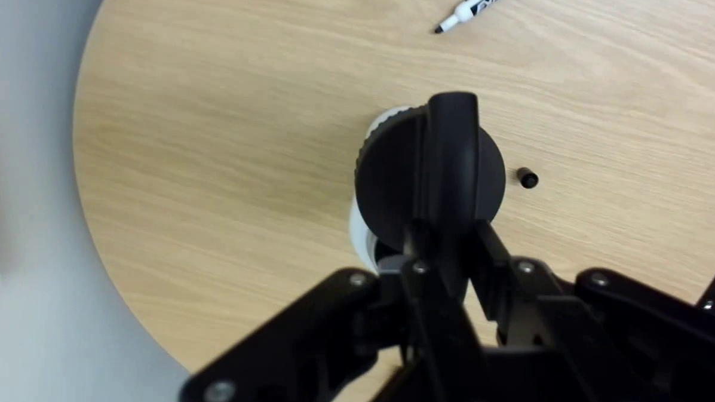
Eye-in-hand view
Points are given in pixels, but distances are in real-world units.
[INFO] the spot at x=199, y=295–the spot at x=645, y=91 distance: 56.4 cm
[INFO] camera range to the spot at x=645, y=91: 43.6 cm
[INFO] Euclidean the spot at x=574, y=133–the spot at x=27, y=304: 62.7 cm
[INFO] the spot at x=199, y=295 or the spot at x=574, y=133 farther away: the spot at x=199, y=295
